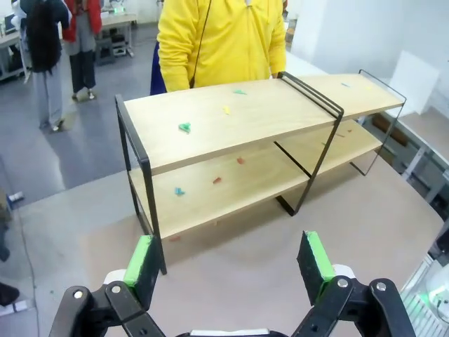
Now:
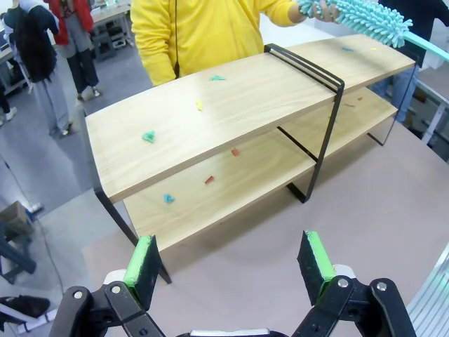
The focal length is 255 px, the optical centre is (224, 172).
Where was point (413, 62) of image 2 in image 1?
[402, 102]
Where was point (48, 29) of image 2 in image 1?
[59, 22]
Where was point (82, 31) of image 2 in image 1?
[89, 32]
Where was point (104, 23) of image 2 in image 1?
[109, 29]
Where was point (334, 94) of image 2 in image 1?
[334, 119]
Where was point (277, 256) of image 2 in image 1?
[267, 259]
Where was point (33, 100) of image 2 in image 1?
[27, 91]
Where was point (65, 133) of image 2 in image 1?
[56, 128]
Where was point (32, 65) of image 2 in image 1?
[37, 54]
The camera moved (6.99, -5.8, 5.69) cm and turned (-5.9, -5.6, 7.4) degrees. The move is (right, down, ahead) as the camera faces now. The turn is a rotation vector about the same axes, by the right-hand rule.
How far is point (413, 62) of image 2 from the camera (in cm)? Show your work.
Match in image 1: (402, 102)
Lens distortion: too large to triangulate
Depth ≈ 52.1 cm
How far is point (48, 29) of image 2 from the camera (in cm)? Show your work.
Match in image 1: (59, 22)
Lens distortion: too large to triangulate
Depth ≈ 154.6 cm
